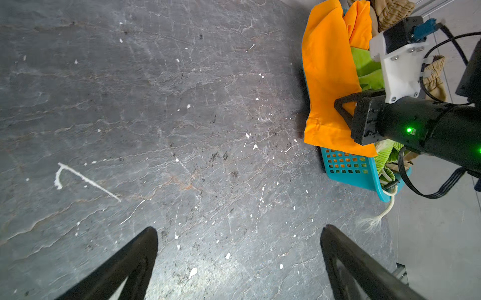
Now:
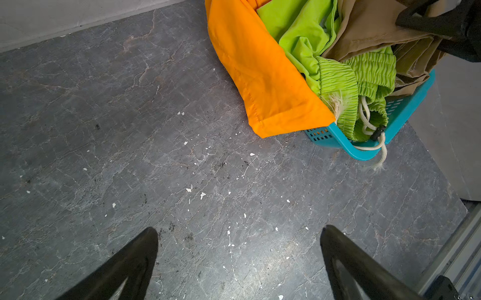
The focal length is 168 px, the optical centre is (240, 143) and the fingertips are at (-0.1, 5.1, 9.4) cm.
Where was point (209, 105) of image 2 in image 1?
[280, 85]
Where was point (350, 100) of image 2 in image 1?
[387, 148]
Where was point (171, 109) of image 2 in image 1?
[256, 68]
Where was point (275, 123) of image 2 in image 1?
[328, 134]
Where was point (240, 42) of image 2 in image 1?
[332, 63]
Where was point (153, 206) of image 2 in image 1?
[217, 129]
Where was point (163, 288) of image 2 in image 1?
[199, 205]
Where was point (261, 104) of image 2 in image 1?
[325, 114]
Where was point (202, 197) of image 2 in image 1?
[254, 148]
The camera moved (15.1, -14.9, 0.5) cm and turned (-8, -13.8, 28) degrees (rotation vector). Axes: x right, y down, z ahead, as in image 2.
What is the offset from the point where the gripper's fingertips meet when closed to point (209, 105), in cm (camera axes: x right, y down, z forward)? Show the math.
Match in image 1: (280, 85)
Lens distortion: small
Without the rotation = (280, 85) rotated by (8, 13.8, -28) degrees = (285, 28)
Shift in y = 28 - 105 = -77 px
Pixels from centre = 28 - 143 = -115 px
Depth = (focal length · move down - pixels from centre · move ahead) / shift = (168 · (-14.9) - (-115) · 0.5) / (-77) = (-2503.2 - (-57.5)) / (-77) = -2445.7 / (-77) = 31.8 cm
Right of the camera ≈ -5.8 cm
Down from the camera ≈ -6.6 cm
Offset = (right, down, depth) - fingertips = (-5.8, -6.6, 31.8) - (-0.1, 5.1, 9.4) = (-5.7, -11.7, 22.4) cm
If I closed now, would that point be between the fingertips? no
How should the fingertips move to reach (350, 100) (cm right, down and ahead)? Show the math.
Match in image 1: (387, 148)
Lens distortion: small
Without the rotation = (387, 148) rotated by (8, 13.8, -28) degrees = (459, 16)
Shift in x = 459 - 350 = 109 px
Pixels from centre = 459 - 240 = 219 px
Depth = (focal length · move right - pixels from centre · move ahead) / shift = (168 · 15.1 - 219 · 0.5) / 109 = (2536.8 - 109.5) / 109 = 2427.3 / 109 = 22.3 cm
Right of the camera ≈ 14.7 cm
Down from the camera ≈ -5.3 cm
Offset = (right, down, depth) - fingertips = (14.7, -5.3, 22.3) - (-0.1, 5.1, 9.4) = (14.8, -10.4, 12.9) cm
If I closed now, would that point be between the fingertips? no
